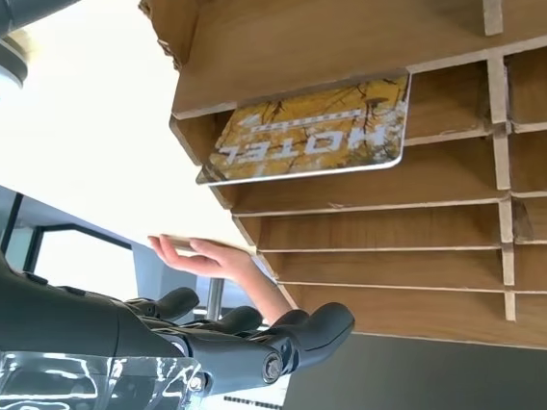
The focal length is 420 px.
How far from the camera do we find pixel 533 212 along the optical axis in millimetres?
149

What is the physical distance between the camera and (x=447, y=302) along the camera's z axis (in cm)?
19.6

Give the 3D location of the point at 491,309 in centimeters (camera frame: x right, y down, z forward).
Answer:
(9.6, 4.6, 18.7)

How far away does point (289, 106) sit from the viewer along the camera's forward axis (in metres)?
0.123

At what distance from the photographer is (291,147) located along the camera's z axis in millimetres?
107

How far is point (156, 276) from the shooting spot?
142.2cm

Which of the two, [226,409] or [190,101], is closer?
[190,101]

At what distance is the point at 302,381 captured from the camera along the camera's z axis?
0.293 m

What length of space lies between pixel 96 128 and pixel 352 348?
25.6 centimetres

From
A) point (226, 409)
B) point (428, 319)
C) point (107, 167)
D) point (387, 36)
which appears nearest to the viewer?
point (387, 36)

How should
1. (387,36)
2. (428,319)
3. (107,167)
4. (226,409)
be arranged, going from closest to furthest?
(387,36)
(428,319)
(107,167)
(226,409)

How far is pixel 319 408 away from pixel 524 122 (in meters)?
0.228

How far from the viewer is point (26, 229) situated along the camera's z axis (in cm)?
335.8

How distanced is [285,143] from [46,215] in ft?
11.151

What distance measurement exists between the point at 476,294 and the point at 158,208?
1.251ft

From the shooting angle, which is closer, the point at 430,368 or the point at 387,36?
the point at 387,36

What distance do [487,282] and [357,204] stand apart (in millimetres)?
64

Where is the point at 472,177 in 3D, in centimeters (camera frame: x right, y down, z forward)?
(6.5, -0.9, 14.0)

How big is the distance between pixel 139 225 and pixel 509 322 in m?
0.481

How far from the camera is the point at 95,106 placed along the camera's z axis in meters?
0.292

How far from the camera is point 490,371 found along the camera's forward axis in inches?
9.76

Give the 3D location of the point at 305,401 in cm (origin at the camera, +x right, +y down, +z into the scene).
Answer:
(2.2, 13.6, 28.3)
